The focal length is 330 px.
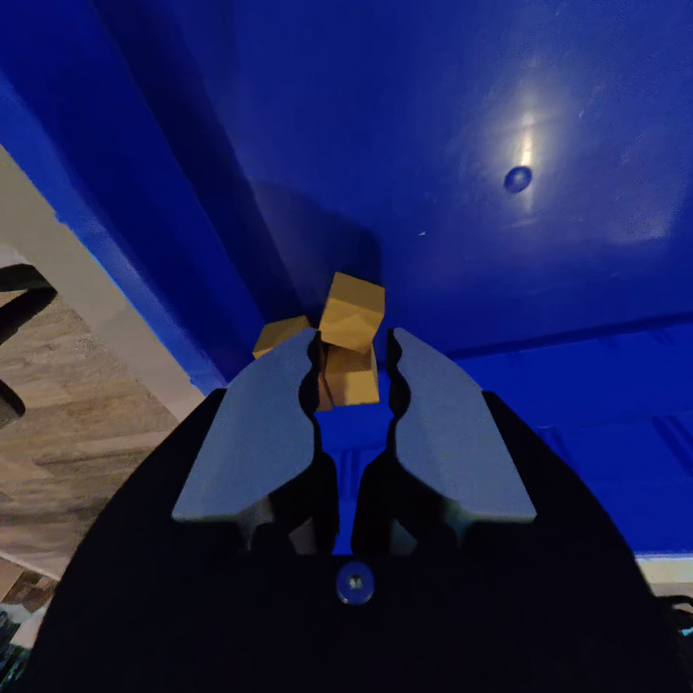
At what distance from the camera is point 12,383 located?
1353 mm

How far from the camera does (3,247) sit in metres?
0.317

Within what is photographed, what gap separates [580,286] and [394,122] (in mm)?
114

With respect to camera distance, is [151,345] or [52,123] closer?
[52,123]

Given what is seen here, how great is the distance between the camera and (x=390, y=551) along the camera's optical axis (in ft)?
0.264

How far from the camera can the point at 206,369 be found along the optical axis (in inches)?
5.72

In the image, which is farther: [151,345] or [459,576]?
[151,345]

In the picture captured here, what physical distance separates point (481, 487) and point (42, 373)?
1.726 meters

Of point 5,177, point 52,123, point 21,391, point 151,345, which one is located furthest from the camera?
point 21,391

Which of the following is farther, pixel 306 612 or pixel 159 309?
pixel 159 309

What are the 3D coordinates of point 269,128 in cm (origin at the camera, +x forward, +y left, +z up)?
(12.8, 2.8, 8.2)

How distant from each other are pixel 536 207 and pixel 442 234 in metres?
0.038

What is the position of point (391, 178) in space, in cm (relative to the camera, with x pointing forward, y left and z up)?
(13.5, -1.9, 6.7)

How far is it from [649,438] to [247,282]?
7.55 inches

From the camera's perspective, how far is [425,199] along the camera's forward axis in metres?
0.138

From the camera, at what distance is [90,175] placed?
10.5 centimetres

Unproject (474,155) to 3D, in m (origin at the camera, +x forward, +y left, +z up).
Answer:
(0.127, -0.049, 0.073)

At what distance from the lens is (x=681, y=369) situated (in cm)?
14.5

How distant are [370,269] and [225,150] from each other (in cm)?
7.6

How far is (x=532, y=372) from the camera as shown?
16.9 cm

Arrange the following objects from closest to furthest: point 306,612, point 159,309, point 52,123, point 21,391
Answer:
1. point 306,612
2. point 52,123
3. point 159,309
4. point 21,391

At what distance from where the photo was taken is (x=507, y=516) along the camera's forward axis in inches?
2.42

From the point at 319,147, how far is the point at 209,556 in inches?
5.33
